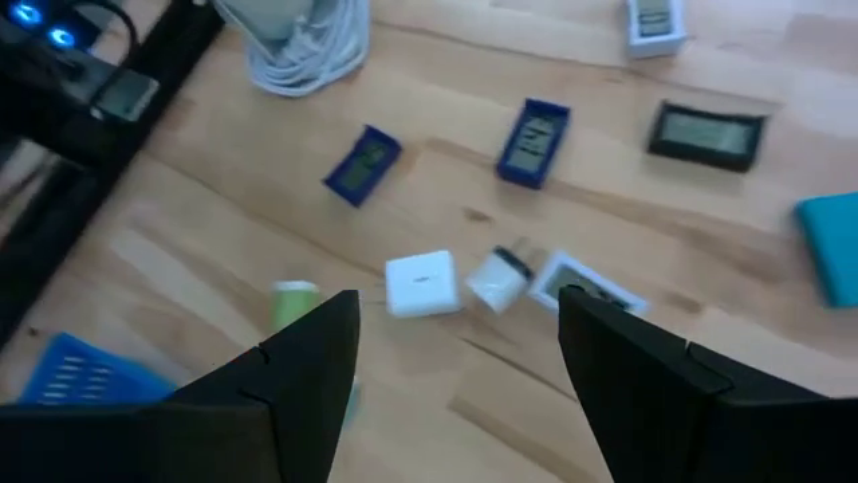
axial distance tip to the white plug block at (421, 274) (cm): 16.7
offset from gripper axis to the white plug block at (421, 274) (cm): left by 1.4; down by 6.8
